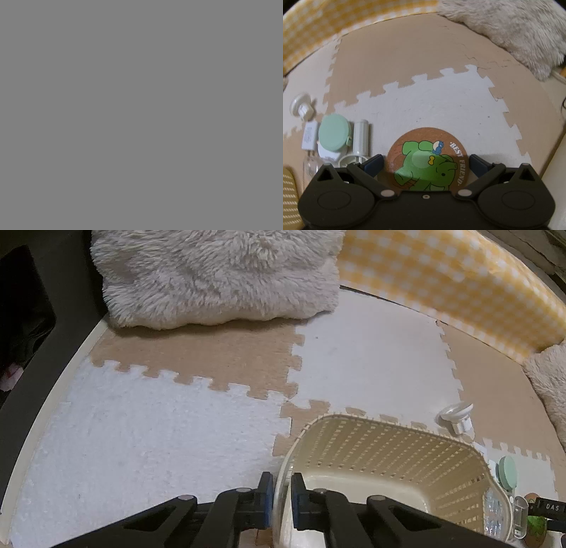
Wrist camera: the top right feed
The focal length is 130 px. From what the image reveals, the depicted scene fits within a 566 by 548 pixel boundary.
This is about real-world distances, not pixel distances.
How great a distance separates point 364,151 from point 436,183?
0.093 m

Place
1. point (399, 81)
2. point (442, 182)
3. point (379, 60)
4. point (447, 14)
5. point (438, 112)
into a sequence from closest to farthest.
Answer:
point (442, 182), point (438, 112), point (399, 81), point (379, 60), point (447, 14)

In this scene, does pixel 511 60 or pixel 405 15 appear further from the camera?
pixel 405 15

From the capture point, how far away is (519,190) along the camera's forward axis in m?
0.048

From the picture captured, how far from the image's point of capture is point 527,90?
19.3cm

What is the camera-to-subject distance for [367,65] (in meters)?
0.217

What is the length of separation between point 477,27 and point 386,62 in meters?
0.232

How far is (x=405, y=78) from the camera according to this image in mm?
199

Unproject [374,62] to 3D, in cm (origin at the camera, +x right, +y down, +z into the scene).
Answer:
(-10.2, -11.6, 22.0)

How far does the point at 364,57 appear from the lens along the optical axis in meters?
0.229

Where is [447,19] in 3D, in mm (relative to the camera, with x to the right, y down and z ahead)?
(58, -300, 291)

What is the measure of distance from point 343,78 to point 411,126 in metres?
0.174

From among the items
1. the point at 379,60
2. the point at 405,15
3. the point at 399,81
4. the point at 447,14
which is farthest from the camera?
the point at 405,15

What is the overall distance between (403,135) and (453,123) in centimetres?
6.6

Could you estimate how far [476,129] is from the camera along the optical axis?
0.544ft

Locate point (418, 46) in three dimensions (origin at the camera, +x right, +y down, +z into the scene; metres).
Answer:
(-0.017, -0.153, 0.233)

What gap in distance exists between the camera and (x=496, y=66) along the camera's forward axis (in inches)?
8.38

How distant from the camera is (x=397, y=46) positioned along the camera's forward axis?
0.778 feet

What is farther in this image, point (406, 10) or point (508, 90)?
point (406, 10)

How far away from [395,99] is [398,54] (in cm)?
10.7

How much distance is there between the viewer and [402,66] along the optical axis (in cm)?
21.1

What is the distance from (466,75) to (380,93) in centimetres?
14.1

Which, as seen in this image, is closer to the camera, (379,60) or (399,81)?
(399,81)
